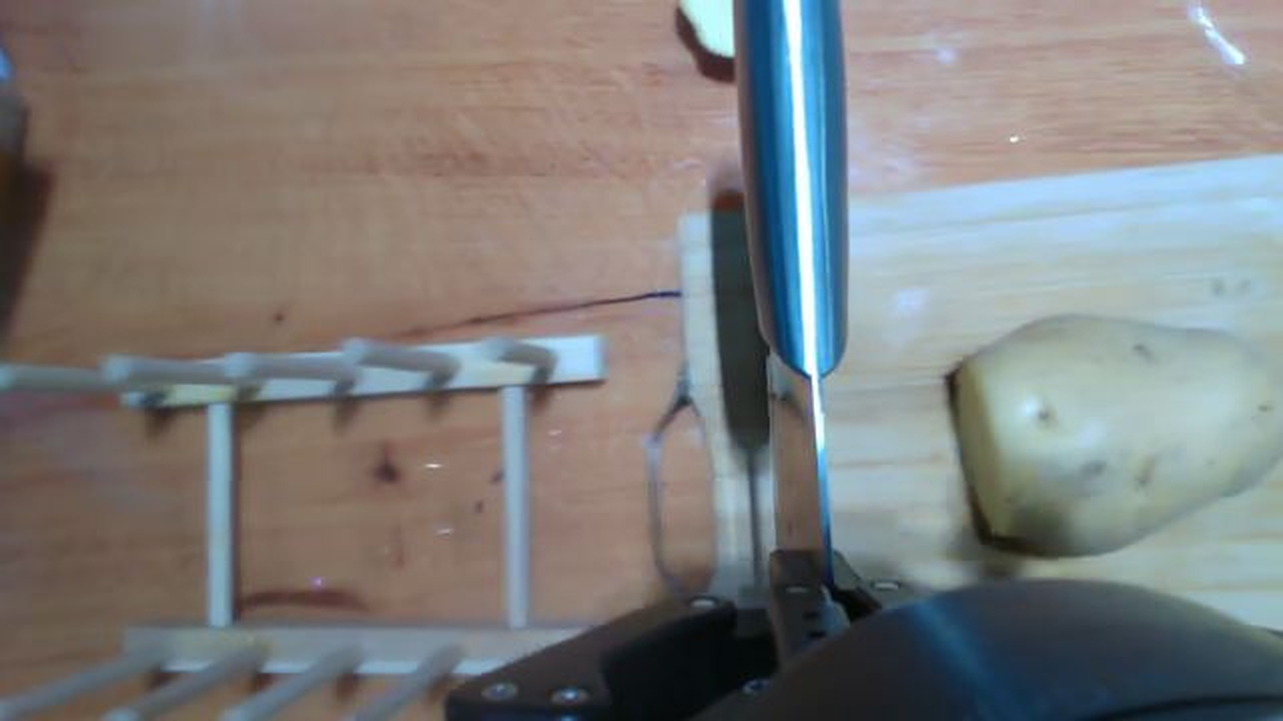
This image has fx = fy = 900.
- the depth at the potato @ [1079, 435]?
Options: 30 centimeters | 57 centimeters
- 30 centimeters
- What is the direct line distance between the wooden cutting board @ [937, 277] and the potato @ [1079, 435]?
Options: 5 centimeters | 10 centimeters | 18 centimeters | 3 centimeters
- 10 centimeters
